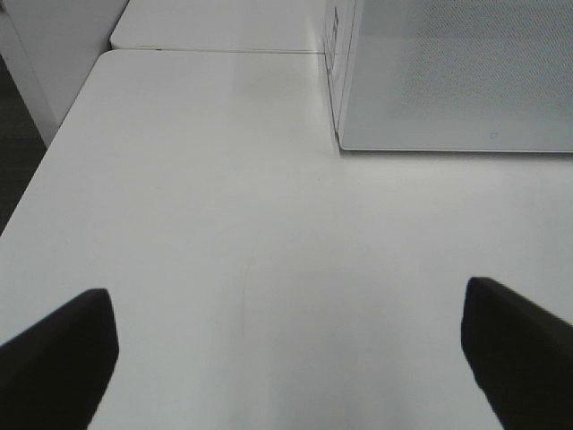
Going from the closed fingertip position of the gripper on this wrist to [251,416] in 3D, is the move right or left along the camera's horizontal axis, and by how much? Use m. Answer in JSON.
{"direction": "left", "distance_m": 0.025}

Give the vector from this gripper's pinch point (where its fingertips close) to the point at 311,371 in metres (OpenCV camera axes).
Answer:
(0.021, 0.109, 0.236)

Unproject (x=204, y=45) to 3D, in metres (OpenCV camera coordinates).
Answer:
(-0.127, -0.237, 0.702)

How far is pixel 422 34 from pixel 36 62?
0.421 meters

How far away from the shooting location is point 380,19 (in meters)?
0.398

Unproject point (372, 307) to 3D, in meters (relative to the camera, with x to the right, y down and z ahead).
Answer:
(0.079, 0.101, 0.397)

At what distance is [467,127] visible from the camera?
498 millimetres

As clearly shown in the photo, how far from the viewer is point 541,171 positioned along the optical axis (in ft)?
1.711

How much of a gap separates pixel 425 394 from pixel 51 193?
0.418 m

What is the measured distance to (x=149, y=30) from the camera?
730mm

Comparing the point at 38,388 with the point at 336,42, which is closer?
the point at 38,388

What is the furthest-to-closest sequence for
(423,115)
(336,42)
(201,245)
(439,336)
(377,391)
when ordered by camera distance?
(336,42)
(423,115)
(201,245)
(439,336)
(377,391)

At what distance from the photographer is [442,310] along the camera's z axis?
1.302ft

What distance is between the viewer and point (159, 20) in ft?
2.469

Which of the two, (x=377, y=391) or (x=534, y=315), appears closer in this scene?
(x=534, y=315)

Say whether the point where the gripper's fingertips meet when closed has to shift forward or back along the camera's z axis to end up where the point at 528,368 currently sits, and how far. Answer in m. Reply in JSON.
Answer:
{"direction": "back", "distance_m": 0.028}

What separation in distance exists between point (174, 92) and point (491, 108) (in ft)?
1.322

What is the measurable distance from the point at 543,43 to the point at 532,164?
15.8 centimetres

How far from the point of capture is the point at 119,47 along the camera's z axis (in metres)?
0.695

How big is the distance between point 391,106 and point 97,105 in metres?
0.384

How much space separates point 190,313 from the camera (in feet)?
1.276

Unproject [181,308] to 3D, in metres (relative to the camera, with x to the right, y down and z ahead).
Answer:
(-0.092, 0.100, 0.392)

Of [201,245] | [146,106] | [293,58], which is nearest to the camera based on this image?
[201,245]

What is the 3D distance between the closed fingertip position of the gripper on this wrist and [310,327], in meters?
0.275

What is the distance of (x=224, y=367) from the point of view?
35.7cm

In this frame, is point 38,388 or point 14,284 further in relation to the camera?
point 14,284

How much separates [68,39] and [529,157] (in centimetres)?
59.7
